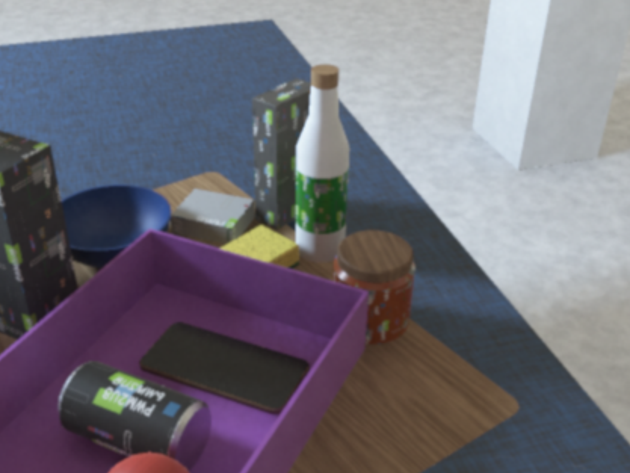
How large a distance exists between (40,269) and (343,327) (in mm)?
310

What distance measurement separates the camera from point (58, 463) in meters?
0.678

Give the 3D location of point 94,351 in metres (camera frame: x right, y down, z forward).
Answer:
(-0.228, 0.118, 0.801)

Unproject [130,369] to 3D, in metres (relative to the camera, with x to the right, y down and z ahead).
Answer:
(-0.185, 0.133, 0.779)

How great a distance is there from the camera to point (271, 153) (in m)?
0.948

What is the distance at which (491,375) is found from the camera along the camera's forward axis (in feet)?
2.589

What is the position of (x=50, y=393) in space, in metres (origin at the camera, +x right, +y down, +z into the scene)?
(-0.256, 0.152, 0.748)

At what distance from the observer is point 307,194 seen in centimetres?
90.0

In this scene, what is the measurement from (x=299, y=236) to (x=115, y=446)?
368 millimetres

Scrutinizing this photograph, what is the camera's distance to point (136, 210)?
993mm

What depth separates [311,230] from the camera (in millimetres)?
924

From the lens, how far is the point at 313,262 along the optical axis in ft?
3.106

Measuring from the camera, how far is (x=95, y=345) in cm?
80.8

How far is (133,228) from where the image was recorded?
3.240ft

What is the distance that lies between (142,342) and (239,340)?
0.336 feet
